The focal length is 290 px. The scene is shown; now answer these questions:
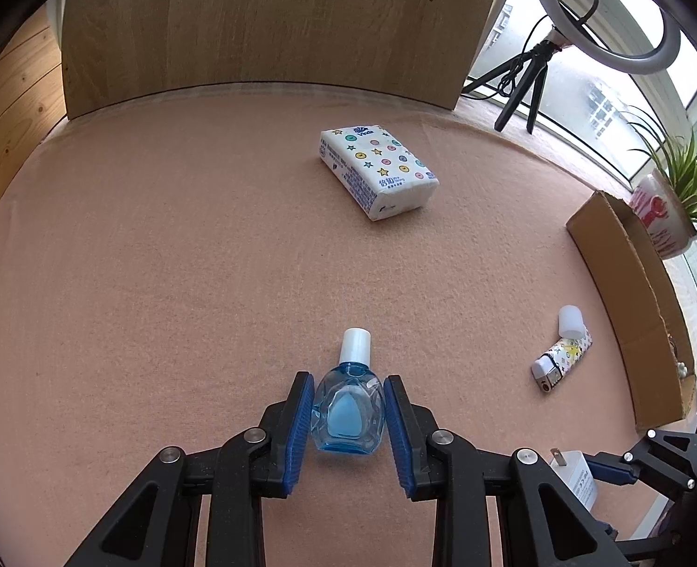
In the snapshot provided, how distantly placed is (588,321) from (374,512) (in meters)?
0.241

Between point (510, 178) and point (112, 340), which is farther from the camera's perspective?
point (510, 178)

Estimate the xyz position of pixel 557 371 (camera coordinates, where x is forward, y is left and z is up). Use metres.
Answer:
(0.147, -0.140, -0.056)

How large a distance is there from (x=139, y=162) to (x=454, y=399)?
0.283 m

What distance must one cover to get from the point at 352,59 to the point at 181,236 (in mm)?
291

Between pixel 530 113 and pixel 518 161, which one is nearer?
pixel 518 161

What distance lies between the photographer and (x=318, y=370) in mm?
130

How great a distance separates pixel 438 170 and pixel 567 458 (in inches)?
9.95

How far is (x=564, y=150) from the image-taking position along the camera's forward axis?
1.481ft

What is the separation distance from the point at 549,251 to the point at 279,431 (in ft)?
0.883

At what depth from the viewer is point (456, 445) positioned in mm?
68

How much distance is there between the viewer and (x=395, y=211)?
0.599ft

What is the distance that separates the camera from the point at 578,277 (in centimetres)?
22.0

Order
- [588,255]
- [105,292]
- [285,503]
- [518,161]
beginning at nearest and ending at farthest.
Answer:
1. [285,503]
2. [105,292]
3. [588,255]
4. [518,161]

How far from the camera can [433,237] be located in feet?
0.623

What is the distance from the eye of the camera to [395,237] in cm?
18.2

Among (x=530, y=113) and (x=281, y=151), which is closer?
(x=281, y=151)

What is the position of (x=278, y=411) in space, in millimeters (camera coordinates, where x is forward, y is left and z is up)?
(89, 24, -44)

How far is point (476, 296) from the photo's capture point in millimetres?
173

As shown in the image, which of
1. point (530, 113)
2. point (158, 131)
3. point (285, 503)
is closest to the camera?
point (285, 503)

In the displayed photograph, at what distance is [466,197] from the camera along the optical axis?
225 mm

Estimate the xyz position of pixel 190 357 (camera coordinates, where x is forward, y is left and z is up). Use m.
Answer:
(0.119, 0.075, -0.034)

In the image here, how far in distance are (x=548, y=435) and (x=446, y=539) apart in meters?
0.155
